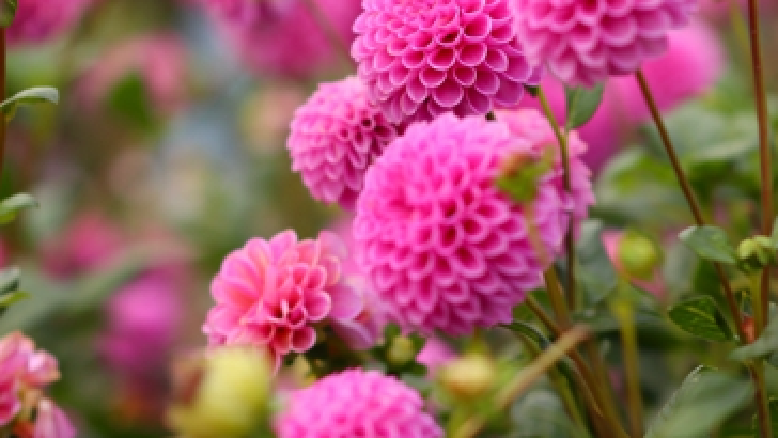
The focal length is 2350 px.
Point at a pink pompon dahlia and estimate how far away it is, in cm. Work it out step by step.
Location: (454, 227)
Endpoints: (445, 334), (460, 118)
Apparent size = √((460 − 445)² + (334 − 118)²) = 217 px
True size ≈ 6.0 cm
Distance = focal length × true size ÷ apparent size = 2350 × 6.0 ÷ 217 = 65.0 cm
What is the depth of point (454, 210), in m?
0.656
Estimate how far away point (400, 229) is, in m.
0.658
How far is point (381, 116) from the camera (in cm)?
73.8
